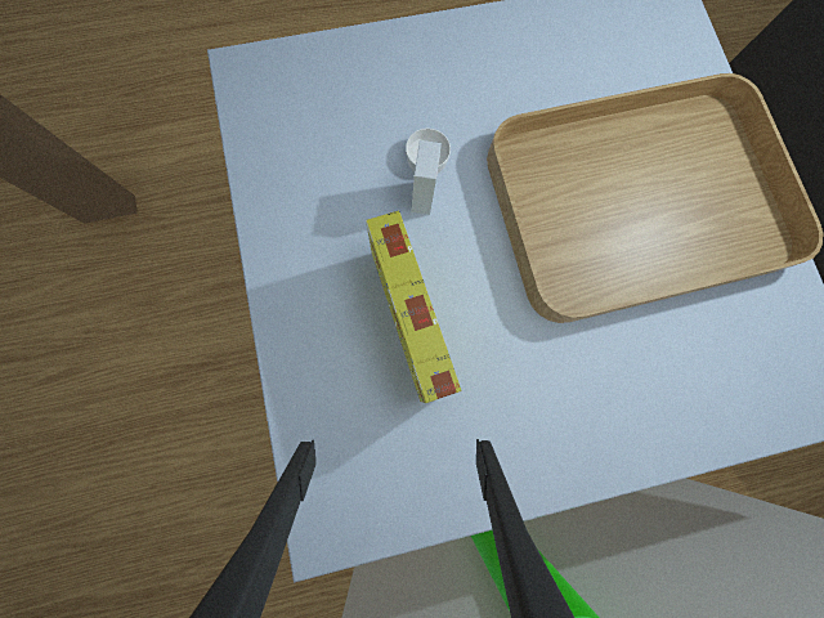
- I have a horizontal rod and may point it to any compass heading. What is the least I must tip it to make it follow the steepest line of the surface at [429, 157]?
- 0 degrees
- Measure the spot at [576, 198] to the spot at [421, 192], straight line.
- 220 millimeters
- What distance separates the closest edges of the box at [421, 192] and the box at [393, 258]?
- 49 millimeters
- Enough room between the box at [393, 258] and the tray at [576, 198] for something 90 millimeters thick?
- Yep
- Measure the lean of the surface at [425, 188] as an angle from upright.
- 0 degrees
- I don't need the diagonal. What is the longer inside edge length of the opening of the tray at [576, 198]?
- 368 millimeters
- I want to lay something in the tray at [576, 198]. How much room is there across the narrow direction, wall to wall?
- 266 millimeters
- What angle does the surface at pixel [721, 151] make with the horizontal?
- 0 degrees
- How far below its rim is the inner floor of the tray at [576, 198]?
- 37 millimeters
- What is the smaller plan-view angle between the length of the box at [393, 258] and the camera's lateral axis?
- 72 degrees
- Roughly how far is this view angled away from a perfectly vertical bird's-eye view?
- 12 degrees
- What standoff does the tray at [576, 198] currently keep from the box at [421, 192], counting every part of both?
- 78 millimeters
